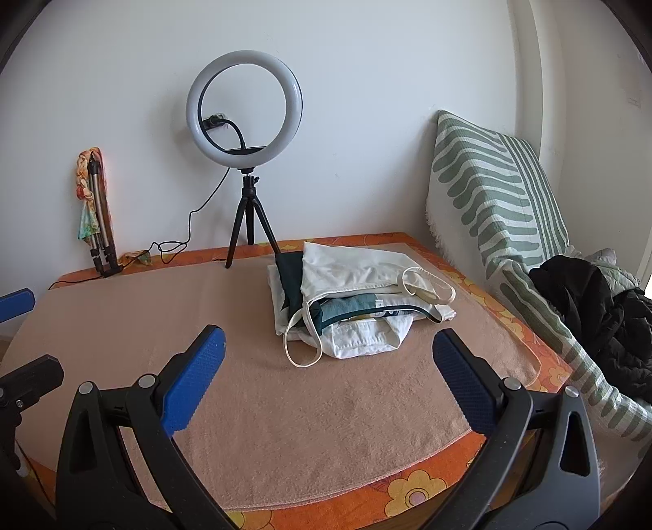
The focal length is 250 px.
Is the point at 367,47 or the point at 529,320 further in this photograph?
the point at 367,47

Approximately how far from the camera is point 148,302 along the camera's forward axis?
38.8cm

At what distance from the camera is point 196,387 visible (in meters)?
0.073

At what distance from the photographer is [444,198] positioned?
26.38 inches

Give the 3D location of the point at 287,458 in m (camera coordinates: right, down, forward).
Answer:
(-0.040, 0.197, 0.186)

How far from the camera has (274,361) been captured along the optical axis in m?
0.304

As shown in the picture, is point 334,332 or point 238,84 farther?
point 238,84

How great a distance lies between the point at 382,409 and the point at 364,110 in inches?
25.93

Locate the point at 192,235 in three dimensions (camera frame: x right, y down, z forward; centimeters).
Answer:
(-36.4, -6.0, 60.4)

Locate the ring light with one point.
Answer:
(245, 106)

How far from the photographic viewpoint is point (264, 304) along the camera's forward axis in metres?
0.417

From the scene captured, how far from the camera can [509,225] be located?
21.38 inches

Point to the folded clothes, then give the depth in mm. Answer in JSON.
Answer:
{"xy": [359, 302], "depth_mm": 363}

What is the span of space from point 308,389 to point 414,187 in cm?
65.1

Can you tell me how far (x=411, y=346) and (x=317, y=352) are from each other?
0.135 metres

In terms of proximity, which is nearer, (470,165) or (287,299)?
(287,299)

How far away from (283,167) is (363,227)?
11.36 inches

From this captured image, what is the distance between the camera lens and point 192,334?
332 mm

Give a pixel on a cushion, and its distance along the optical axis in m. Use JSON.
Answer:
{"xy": [497, 196], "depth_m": 0.541}

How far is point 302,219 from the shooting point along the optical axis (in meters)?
0.675

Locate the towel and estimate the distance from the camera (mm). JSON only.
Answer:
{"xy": [265, 408], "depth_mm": 239}
